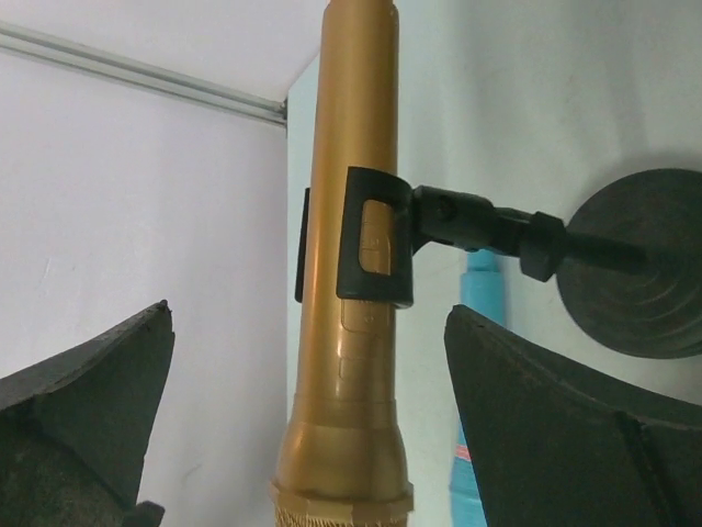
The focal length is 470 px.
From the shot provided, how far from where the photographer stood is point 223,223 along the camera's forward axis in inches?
30.43

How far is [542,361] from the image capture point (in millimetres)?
102

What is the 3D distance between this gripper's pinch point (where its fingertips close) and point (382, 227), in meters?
0.040

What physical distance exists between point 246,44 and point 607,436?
743mm

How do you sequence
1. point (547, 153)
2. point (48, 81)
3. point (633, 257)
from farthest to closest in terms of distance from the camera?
point (48, 81) > point (547, 153) > point (633, 257)

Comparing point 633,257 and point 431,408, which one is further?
point 431,408

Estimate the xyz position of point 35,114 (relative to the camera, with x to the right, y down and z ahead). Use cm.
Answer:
(-46.1, -21.8, 65.1)

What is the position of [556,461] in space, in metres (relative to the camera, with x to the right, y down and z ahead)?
(0.036, 0.035, 0.086)

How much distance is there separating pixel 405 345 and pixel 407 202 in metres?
0.328

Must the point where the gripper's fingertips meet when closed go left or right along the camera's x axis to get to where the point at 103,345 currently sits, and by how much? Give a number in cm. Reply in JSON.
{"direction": "left", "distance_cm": 4.3}

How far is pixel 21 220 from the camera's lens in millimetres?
609

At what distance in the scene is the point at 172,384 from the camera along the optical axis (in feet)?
2.195

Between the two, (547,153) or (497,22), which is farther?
(497,22)

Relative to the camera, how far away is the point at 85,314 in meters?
0.627

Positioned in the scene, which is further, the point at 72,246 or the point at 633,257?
the point at 72,246

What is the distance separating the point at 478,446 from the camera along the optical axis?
4.84 inches

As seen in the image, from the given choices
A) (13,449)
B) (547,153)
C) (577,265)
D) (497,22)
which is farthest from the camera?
(497,22)

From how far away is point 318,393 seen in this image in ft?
0.515

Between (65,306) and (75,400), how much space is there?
2.073 ft

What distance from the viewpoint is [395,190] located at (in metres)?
0.166

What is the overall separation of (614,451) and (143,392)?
4.07 inches

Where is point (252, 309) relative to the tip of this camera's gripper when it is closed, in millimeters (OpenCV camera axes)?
(-148, 58, 618)

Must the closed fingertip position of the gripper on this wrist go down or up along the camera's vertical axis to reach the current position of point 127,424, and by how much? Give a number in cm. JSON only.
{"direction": "down", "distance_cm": 2.1}

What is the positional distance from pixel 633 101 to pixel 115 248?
64.0 centimetres

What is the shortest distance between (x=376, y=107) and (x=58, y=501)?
0.152 meters

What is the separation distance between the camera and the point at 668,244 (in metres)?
0.275

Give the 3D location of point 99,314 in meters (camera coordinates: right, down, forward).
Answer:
(-0.354, 0.072, 0.636)
